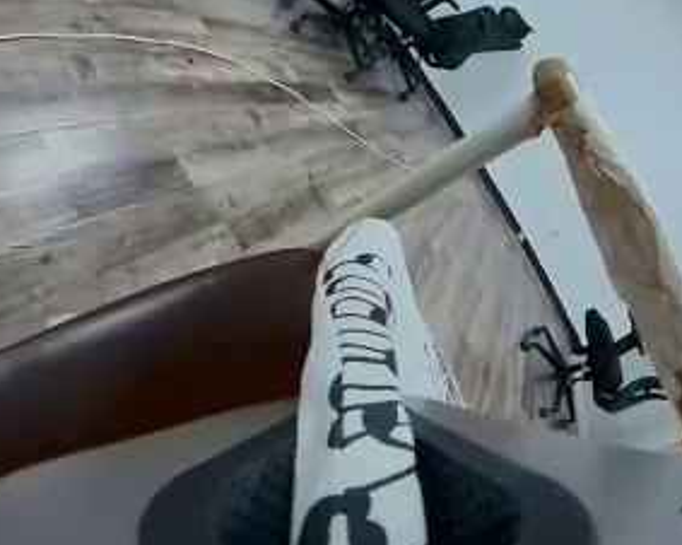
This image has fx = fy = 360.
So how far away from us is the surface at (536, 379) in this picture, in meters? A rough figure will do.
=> 2.08 m
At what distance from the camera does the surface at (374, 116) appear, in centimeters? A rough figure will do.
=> 168 cm
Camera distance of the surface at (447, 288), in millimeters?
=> 1568 mm
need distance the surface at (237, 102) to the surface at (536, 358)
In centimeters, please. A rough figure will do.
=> 227 cm
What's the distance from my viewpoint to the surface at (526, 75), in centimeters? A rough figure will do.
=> 237 cm
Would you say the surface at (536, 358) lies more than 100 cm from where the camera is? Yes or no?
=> yes
